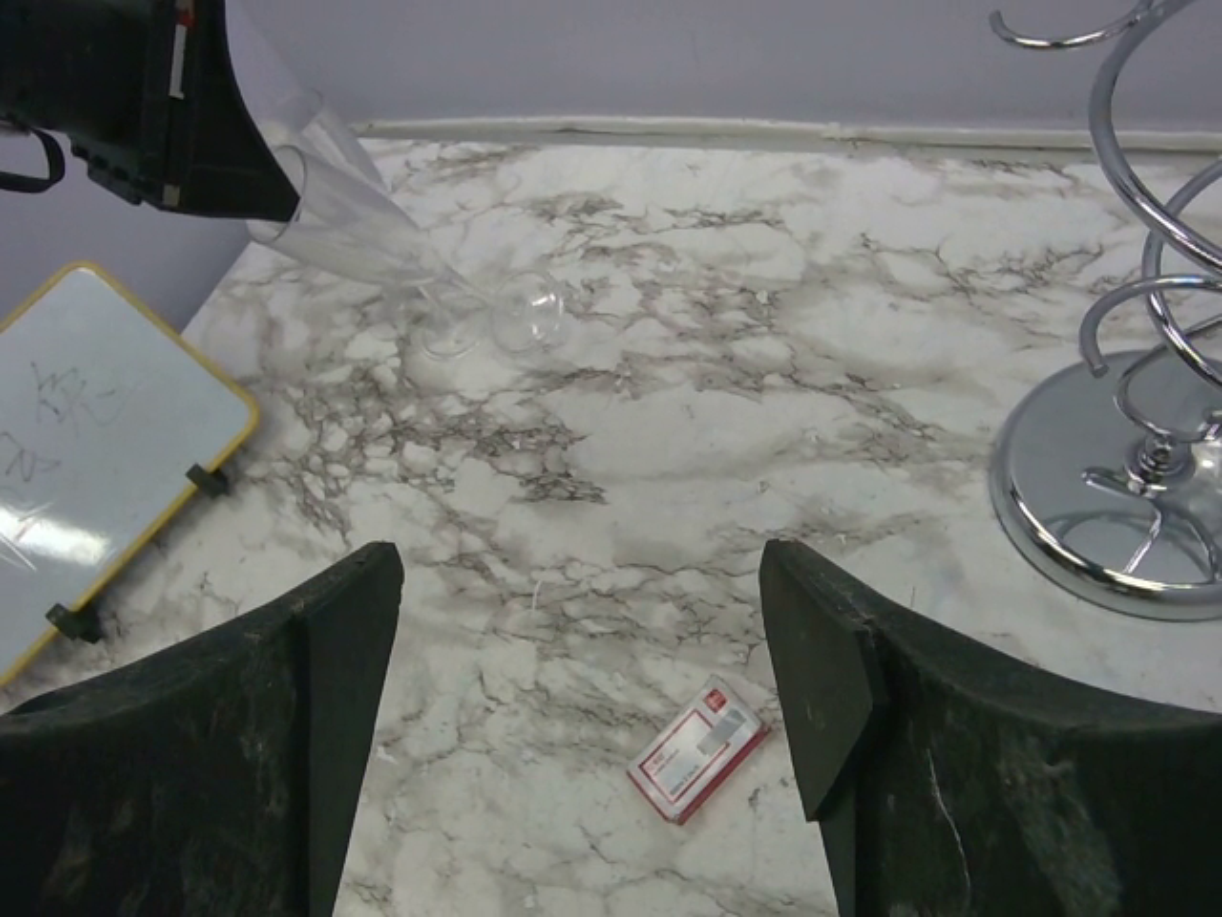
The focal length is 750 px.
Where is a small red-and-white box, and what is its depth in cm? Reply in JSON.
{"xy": [715, 730], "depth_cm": 38.8}
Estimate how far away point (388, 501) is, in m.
0.56
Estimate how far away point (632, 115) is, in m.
0.69
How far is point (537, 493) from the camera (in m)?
0.52
